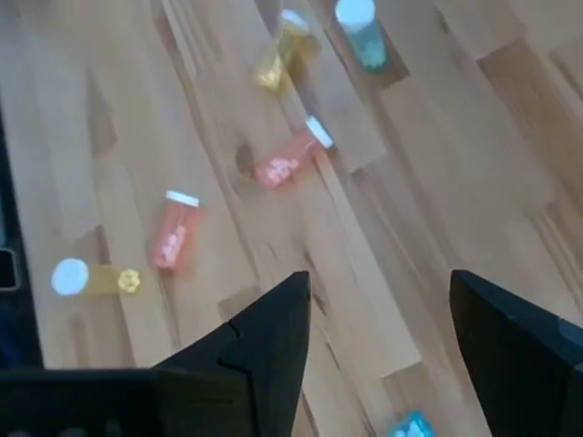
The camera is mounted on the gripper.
(1) What left-right and up-down translation of the end effector aligns it with the yellow bottle near (283, 47), leaving depth alone? I need it in centimetres. No need to be exact.
Solution: Left 7 cm, up 7 cm
(2) tcp to the yellow bottle near (283, 47) along the approach axis, how far
I need it in centimetres. No need to be exact.
Solution: Around 27 cm
(3) how far is the white cap near (69, 274) off the gripper centerline, left or right? I need it in centimetres. No need to be exact.
Solution: Left 22 cm
